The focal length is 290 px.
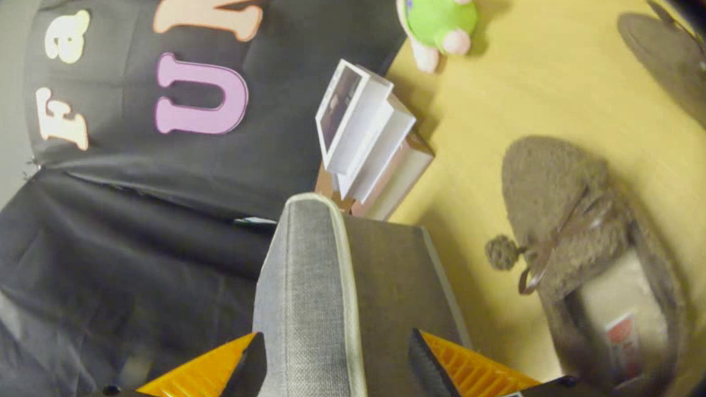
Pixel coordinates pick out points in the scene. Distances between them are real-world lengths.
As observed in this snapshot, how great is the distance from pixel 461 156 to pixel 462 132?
0.129 ft

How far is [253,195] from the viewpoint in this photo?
3.641 feet

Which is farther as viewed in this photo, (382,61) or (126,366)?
(382,61)

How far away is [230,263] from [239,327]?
0.911ft

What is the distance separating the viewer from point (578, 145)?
0.201m

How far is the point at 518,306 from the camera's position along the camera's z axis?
22.3cm

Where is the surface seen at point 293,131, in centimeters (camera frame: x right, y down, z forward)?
(-19.0, -25.4, 92.6)

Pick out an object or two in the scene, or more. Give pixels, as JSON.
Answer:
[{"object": "yellow wooden bench", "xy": [566, 69]}, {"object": "brown fuzzy slipper", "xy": [588, 248]}]

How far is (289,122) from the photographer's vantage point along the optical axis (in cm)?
89.9

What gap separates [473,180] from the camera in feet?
1.063

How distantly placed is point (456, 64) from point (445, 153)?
16.9cm

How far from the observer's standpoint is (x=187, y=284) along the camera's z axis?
767mm

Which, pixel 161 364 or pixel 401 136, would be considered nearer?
pixel 401 136

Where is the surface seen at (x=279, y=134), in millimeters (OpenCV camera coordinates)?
(-239, -244, 930)

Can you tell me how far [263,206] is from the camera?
1154 mm

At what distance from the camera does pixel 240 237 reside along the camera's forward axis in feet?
3.347

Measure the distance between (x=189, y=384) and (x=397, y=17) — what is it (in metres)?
0.892

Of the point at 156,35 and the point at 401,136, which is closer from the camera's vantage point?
the point at 401,136
